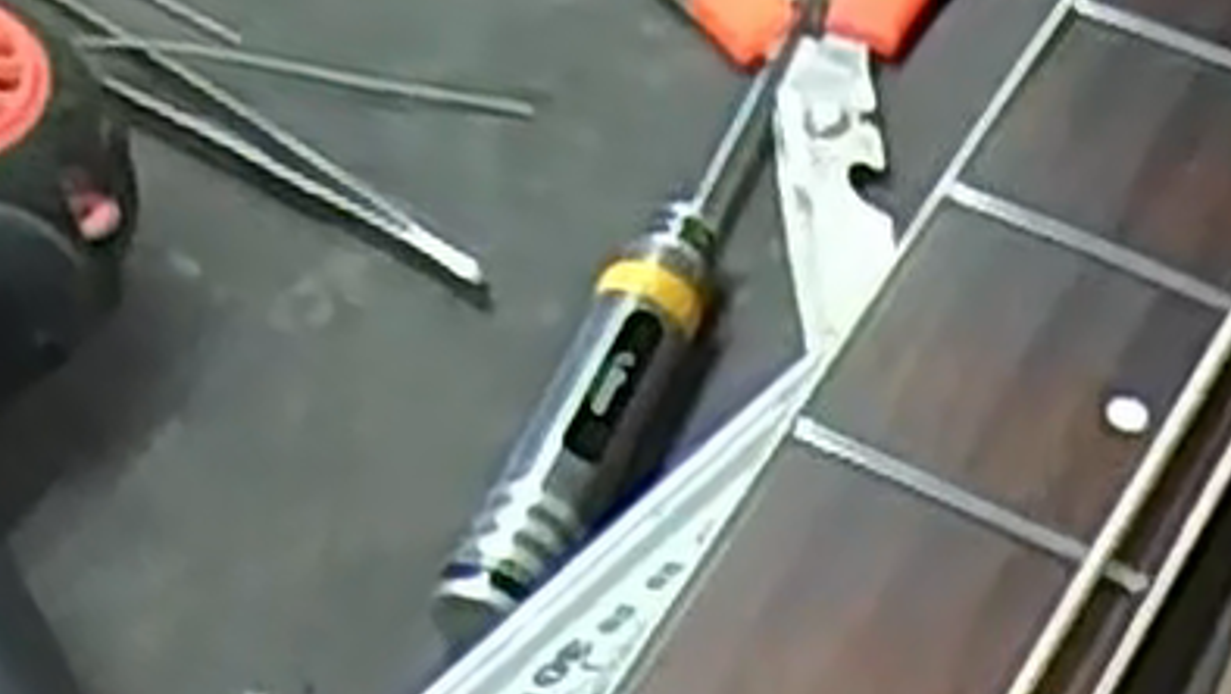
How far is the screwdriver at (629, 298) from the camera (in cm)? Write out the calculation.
Edge pixels: (796, 31), (482, 627)
Actual span across the view ≈ 11.3 cm
Apparent span = √((796 - 482)² + (627 - 31)²) = 674 px
Focal length ≈ 2460 px
Depth = focal length · actual span / apparent span = 2460 · 11.3 / 674 = 41.2 cm
